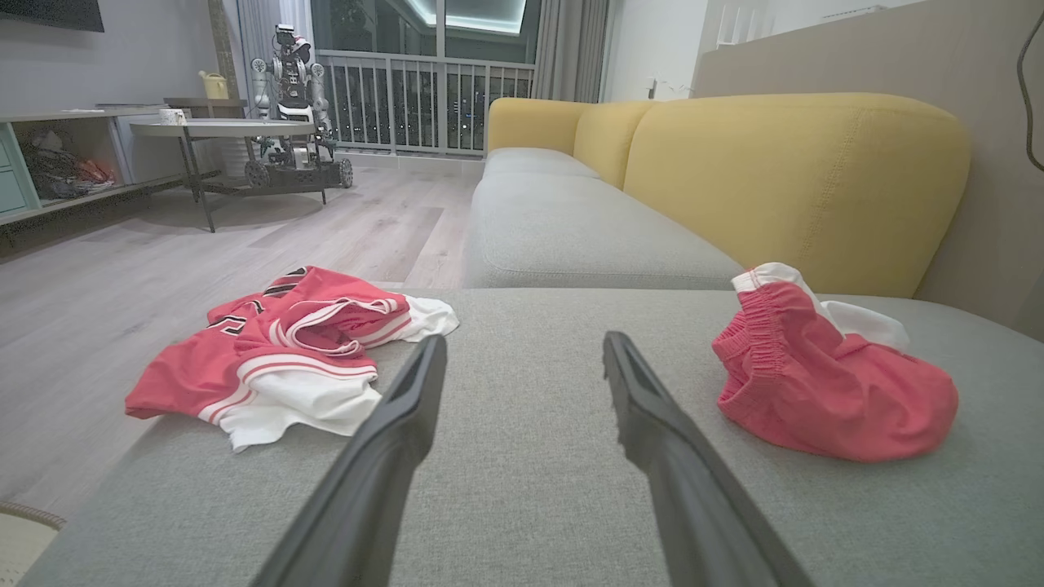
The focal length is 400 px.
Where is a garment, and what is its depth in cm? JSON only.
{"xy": [828, 394], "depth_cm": 26.8}
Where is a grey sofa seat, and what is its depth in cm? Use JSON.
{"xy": [531, 504], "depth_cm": 24.5}
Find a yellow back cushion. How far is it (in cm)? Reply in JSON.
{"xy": [607, 125], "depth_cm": 205.8}
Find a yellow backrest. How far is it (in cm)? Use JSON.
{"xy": [810, 178], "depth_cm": 71.0}
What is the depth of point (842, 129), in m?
0.67
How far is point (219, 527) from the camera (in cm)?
22.2
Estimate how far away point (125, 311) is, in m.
1.16
